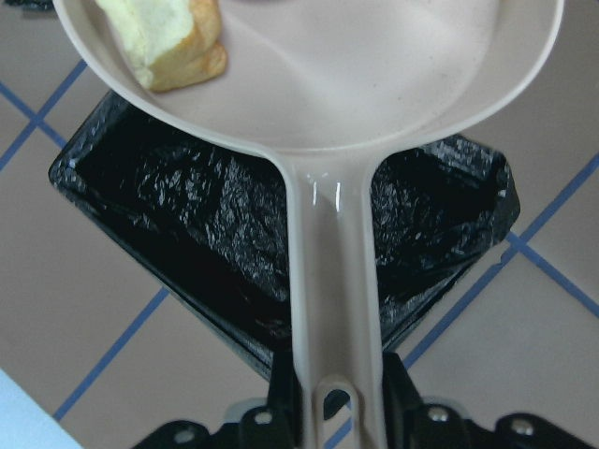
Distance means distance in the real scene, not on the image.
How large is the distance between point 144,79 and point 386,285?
243 mm

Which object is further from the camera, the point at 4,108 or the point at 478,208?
the point at 4,108

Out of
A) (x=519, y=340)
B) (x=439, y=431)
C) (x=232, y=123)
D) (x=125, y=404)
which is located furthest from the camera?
(x=125, y=404)

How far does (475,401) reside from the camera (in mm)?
432

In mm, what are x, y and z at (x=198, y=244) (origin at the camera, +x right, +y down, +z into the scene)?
(-103, 18, 432)

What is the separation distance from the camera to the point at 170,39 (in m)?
0.199

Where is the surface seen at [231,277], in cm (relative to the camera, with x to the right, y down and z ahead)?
(-6.9, 5.0, 42.6)

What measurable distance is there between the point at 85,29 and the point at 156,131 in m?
0.222

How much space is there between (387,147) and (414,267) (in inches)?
8.13

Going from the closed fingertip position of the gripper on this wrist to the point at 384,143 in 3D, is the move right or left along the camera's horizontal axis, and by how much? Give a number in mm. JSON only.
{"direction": "right", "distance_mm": 19}

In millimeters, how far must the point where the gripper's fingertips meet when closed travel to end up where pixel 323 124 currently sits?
124

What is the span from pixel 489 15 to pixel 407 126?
0.244 ft

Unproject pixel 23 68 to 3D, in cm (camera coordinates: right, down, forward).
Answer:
(-31.1, -17.6, 48.3)

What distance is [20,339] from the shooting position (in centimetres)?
47.7

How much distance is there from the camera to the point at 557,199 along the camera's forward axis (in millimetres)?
429

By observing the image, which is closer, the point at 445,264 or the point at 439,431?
the point at 439,431

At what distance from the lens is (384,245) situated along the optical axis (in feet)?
1.315

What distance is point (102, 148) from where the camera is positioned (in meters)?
0.365

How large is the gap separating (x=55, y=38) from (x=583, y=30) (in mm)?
556

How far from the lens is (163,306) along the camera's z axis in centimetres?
46.3

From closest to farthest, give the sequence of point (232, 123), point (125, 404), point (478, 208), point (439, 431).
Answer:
point (439, 431) < point (232, 123) < point (478, 208) < point (125, 404)

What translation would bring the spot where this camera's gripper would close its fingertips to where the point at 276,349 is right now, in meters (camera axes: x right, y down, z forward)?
(-0.034, 0.048, 0.211)

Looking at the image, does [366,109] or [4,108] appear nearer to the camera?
[366,109]

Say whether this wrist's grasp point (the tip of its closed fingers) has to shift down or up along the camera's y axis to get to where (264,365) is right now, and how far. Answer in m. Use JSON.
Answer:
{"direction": "down", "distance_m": 0.059}

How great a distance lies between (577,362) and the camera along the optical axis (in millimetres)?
424

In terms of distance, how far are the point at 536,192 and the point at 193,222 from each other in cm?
34.3

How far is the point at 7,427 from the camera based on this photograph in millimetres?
474
